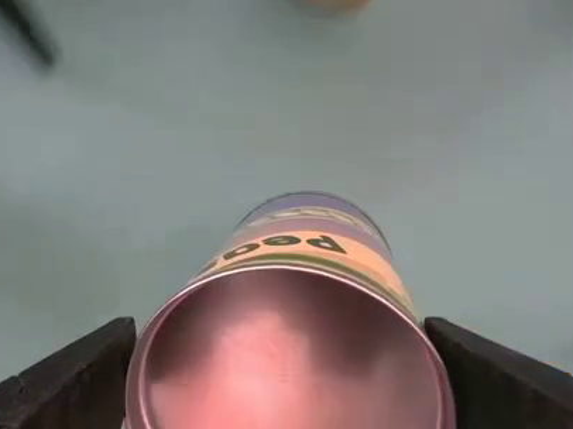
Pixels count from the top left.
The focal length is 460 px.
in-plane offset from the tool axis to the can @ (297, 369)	Right: 0.003 m, then down: 0.002 m
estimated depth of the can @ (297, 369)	0.101 m
